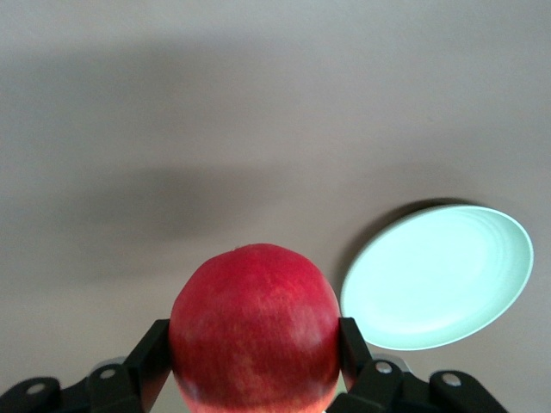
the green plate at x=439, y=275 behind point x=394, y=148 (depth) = 3.3 inches
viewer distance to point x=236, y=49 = 10.5 inches
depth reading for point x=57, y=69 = 10.4 inches
